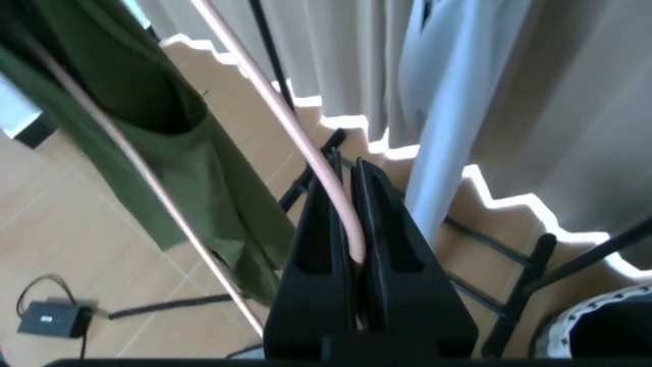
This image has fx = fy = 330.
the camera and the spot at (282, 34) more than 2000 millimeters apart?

No

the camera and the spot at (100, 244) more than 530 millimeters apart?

Yes

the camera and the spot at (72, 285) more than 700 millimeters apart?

Yes

